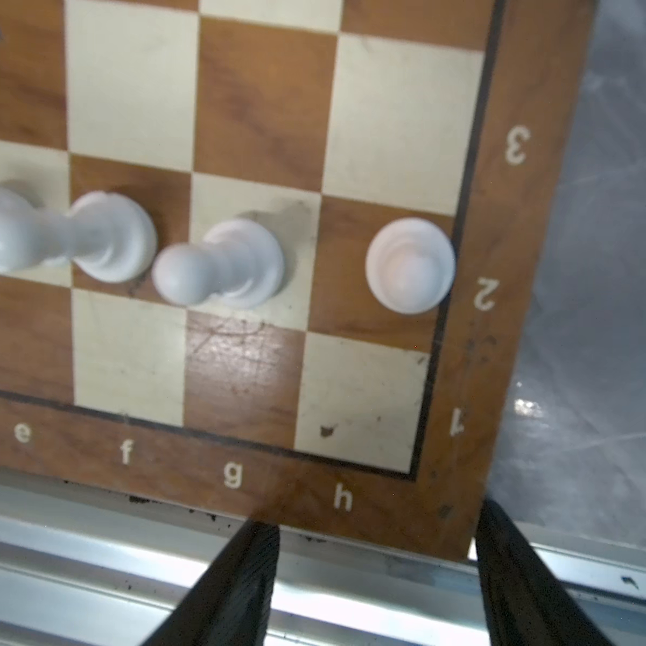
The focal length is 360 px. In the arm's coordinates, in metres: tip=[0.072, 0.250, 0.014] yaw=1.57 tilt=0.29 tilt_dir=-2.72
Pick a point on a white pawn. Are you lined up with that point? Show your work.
White pawn: pixel (412, 261)
Spot straight below the gripper: (373, 520)
Error right in the image: about 0.010 m
Error up in the image: about 0.064 m
Image right, in the arm's axes = (cos(yaw), sin(yaw)) = (cos(1.57), sin(1.57)) = (0.001, 1.000)
Image up, in the arm's axes = (-sin(yaw), cos(yaw)) = (-1.000, 0.001)
Move = error right * image right + error up * image up = 0.010 * (0.001, 1.000) + 0.064 * (-1.000, 0.001) = (-0.064, 0.010) m
Target = tip + move = (0.072, 0.250) + (-0.064, 0.010) = (0.008, 0.260) m
Length of the move = sqrt((-0.064)^2 + 0.010^2) = 0.065 m
Lined up (within 0.02 m)? 0.065 >= 0.02, so no
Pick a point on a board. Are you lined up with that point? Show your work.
Board: pixel (318, 117)
Spot straight below the gripper: (373, 520)
Error right in the image: about -0.008 m
Error up in the image: about 0.088 m
Image right, in the arm's axes = (cos(yaw), sin(yaw)) = (cos(1.57), sin(1.57)) = (0.001, 1.000)
Image up, in the arm's axes = (-sin(yaw), cos(yaw)) = (-1.000, 0.001)
Move = error right * image right + error up * image up = -0.008 * (0.001, 1.000) + 0.088 * (-1.000, 0.001) = (-0.088, -0.008) m
Target = tip + move = (0.072, 0.250) + (-0.088, -0.008) = (-0.016, 0.242) m
Length of the move = sqrt((-0.088)^2 + (-0.008)^2) = 0.088 m
Lined up (within 0.02 m)? 0.088 >= 0.02, so no
